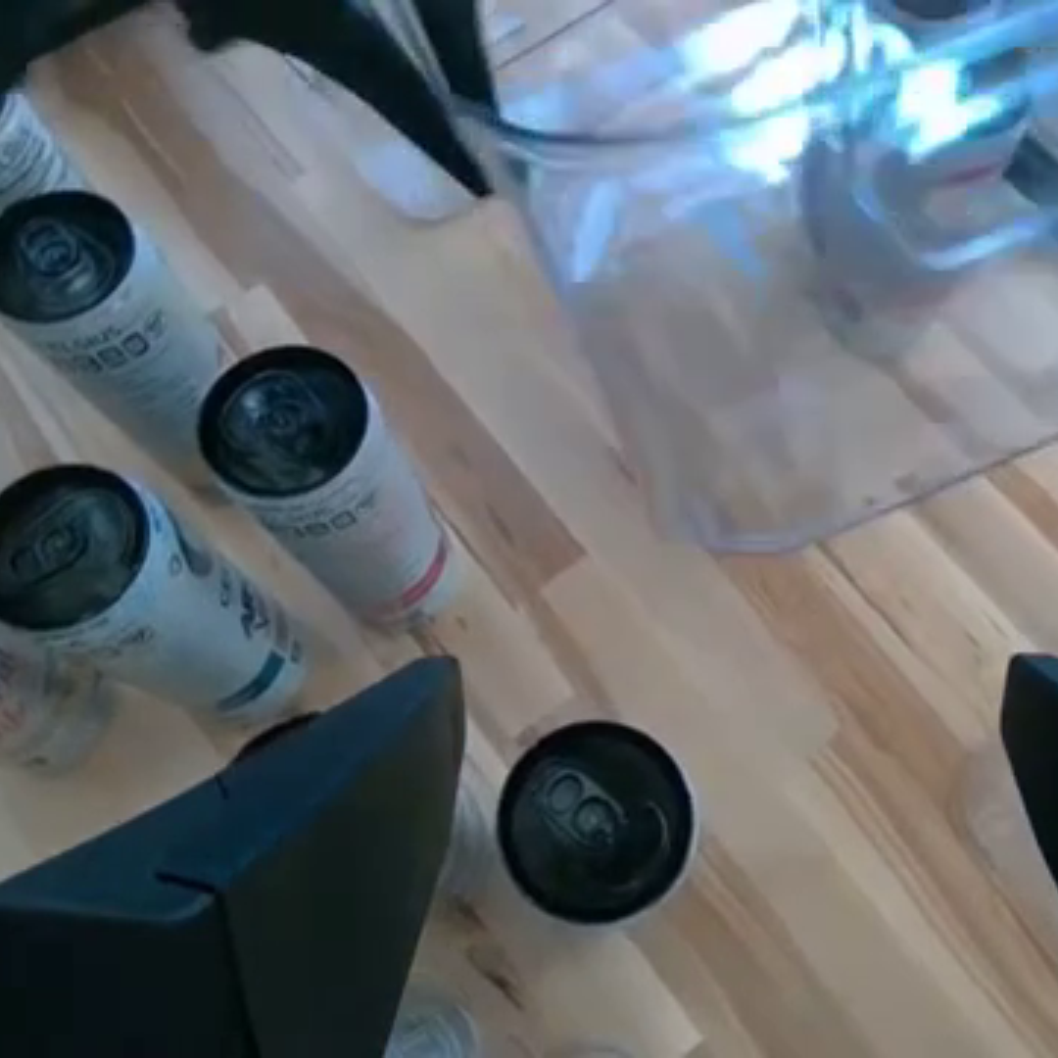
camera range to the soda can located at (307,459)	0.301 metres.
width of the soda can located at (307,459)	0.050 metres.
